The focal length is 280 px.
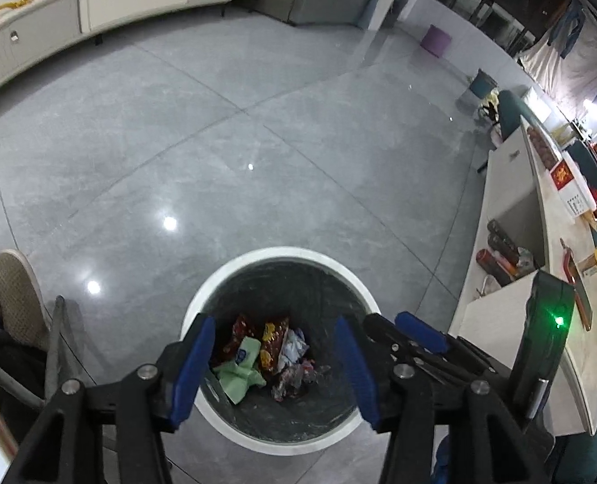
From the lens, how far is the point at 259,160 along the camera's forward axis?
735mm

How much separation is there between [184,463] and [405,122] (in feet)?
4.74

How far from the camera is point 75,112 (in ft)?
2.06

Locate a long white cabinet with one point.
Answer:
(101, 0)

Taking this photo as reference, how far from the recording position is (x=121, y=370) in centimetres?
40.7

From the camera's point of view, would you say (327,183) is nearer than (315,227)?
No

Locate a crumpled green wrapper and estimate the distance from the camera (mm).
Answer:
[240, 376], 366 mm

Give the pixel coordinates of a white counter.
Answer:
(548, 232)

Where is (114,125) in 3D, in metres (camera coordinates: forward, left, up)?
(0.648, 0.558, 0.367)

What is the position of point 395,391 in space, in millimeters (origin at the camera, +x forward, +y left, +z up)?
(76, -33, -48)

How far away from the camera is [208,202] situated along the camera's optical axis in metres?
0.63

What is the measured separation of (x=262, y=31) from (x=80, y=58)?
1.01 m

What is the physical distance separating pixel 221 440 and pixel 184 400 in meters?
0.48

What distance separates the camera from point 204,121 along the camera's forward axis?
75.0 centimetres

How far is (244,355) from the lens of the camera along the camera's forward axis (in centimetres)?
37.5

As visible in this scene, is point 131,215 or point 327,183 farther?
point 327,183

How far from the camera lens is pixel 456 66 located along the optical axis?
2563 mm

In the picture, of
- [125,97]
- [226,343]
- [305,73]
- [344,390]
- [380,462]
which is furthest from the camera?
[305,73]

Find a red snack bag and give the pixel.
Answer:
(273, 344)

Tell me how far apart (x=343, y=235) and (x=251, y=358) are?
16.55 inches

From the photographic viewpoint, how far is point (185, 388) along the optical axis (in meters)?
0.08

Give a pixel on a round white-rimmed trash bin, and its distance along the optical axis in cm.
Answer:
[208, 290], 28.1 cm
